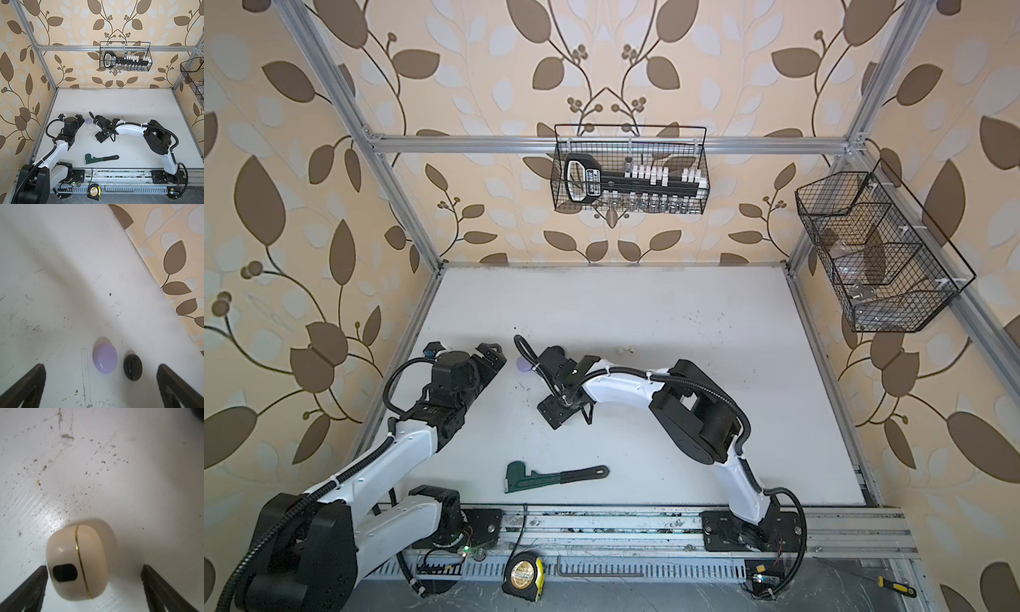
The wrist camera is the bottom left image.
Query: Compute the lateral displacement of the white case at (x=77, y=563) from the center of the fingertips. (Unit: millimeters) A rough figure will do. Tell me briefly.
Result: About 11 mm left, I think.
Query: camera view, up or down, to get the fingers pointed at the white case at (x=77, y=563)
Tell me briefly.
Result: Should be up.
